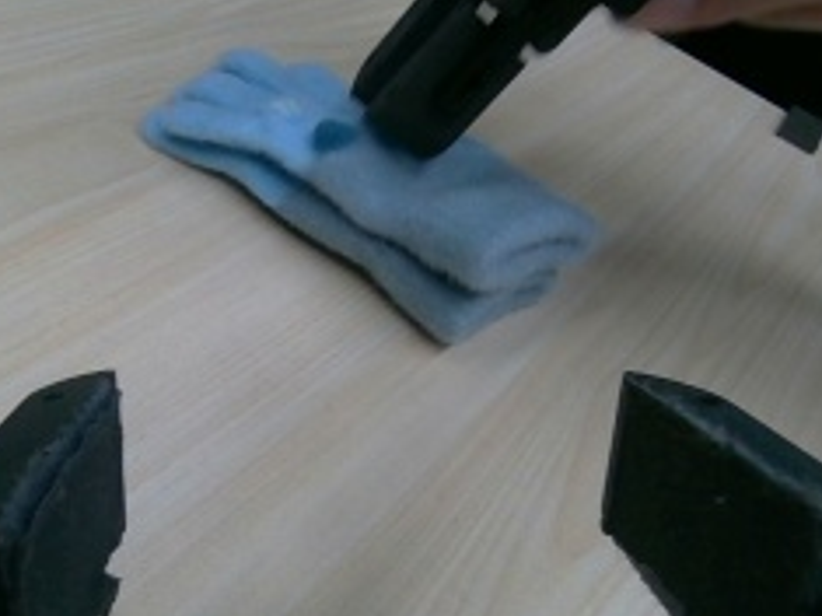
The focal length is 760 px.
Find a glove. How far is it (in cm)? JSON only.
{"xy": [435, 218], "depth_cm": 20.3}
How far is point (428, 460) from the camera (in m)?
0.186
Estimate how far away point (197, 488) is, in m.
0.165
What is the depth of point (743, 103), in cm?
39.3
